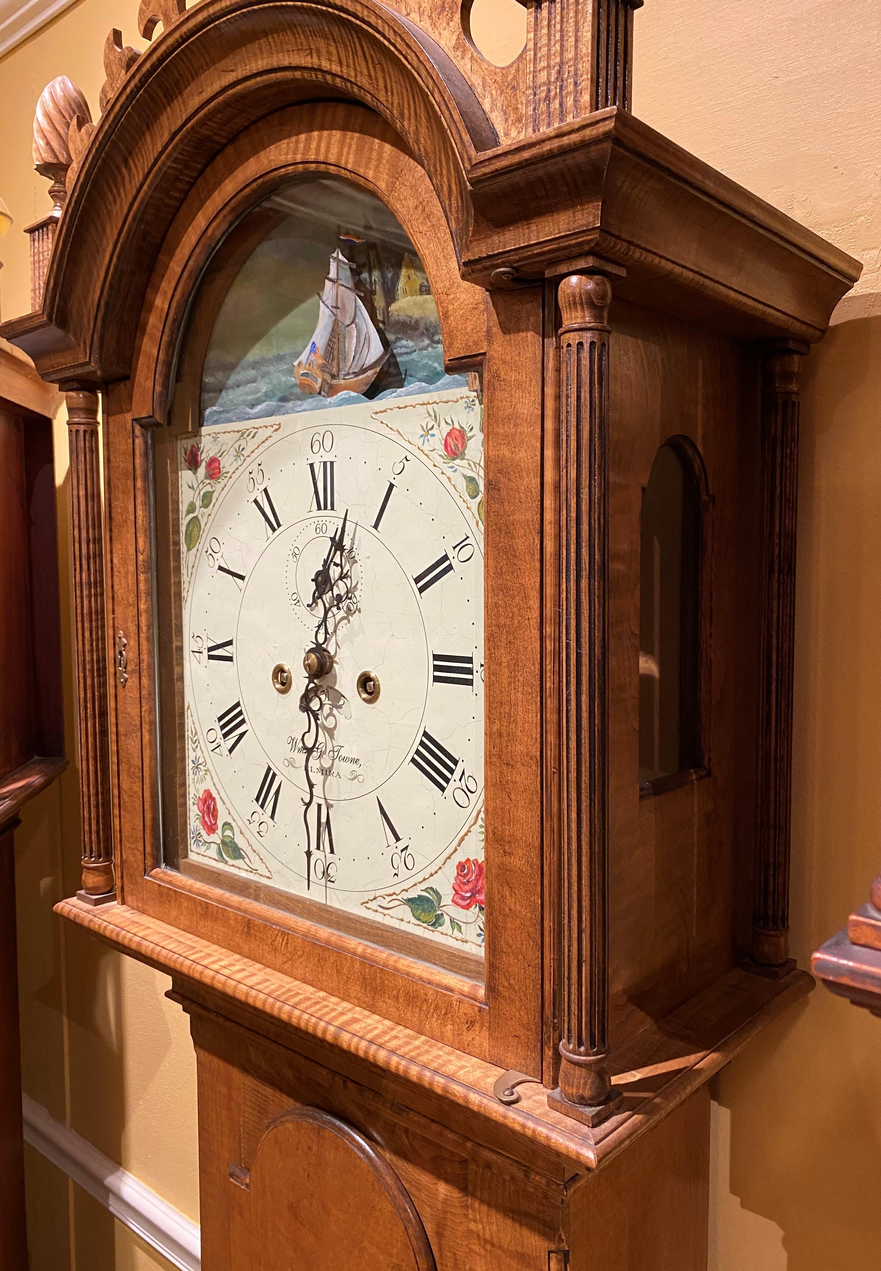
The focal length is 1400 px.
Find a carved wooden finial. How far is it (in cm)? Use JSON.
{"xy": [56, 134], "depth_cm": 101.5}
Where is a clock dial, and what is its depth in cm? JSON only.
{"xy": [375, 648], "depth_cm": 88.0}
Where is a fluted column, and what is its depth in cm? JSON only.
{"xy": [586, 699], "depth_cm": 74.0}
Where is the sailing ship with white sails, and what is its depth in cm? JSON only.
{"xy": [341, 339], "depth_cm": 88.1}
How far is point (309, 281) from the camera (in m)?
0.91
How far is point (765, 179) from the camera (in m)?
0.94
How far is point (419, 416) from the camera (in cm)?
84.2
